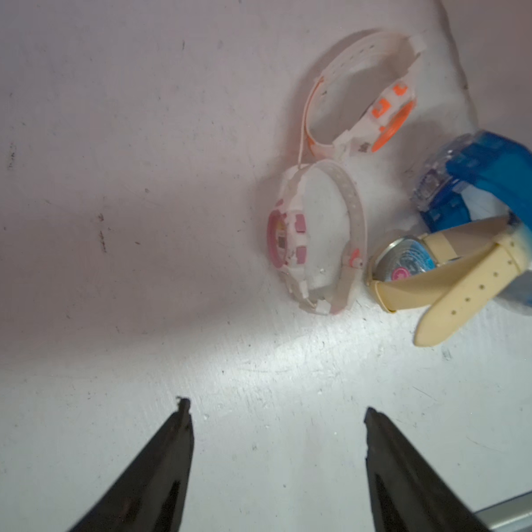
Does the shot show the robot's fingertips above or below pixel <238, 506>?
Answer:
Above.
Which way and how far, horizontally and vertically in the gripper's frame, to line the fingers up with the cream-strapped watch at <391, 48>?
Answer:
Right by 59 millimetres, up by 110 millimetres.
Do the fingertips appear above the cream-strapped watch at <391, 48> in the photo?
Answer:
No.
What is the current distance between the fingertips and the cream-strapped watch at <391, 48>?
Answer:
Approximately 171 millimetres.
